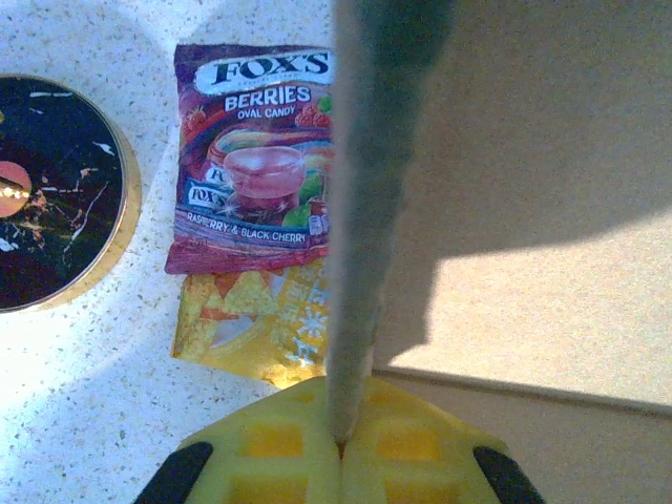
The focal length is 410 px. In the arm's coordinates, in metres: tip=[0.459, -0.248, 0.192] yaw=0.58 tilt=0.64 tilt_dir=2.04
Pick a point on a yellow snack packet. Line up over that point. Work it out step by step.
Yellow snack packet: pixel (247, 331)
Going straight down, the gripper lands at: (322, 351)
Gap right in the picture: about -0.046 m
Gap up in the picture: about 0.011 m
Picture right, in the arm's axes = (cos(yaw), sin(yaw)) = (cos(0.58), sin(0.58)) = (0.836, 0.548)
Picture up, in the arm's axes = (-sin(yaw), cos(yaw)) = (-0.548, 0.836)
Move = gap right * picture right + gap up * picture up = -0.046 * (0.836, 0.548) + 0.011 * (-0.548, 0.836) = (-0.044, -0.016) m
Target = tip + move = (0.459, -0.248) + (-0.044, -0.016) = (0.415, -0.264) m
Distance to move = sqrt((-0.044)^2 + (-0.016)^2) = 0.047 m
Already lined up (within 0.02 m)? 0.047 >= 0.02, so no
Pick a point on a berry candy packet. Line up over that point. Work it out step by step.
Berry candy packet: pixel (257, 158)
Going straight down, the gripper lands at: (322, 351)
Gap right in the picture: about -0.040 m
Gap up in the picture: about 0.112 m
Picture right, in the arm's axes = (cos(yaw), sin(yaw)) = (cos(0.58), sin(0.58)) = (0.836, 0.548)
Picture up, in the arm's axes = (-sin(yaw), cos(yaw)) = (-0.548, 0.836)
Move = gap right * picture right + gap up * picture up = -0.040 * (0.836, 0.548) + 0.112 * (-0.548, 0.836) = (-0.095, 0.072) m
Target = tip + move = (0.459, -0.248) + (-0.095, 0.072) = (0.364, -0.176) m
Distance to move = sqrt((-0.095)^2 + 0.072^2) = 0.119 m
Already lined up (within 0.02 m)? 0.119 >= 0.02, so no
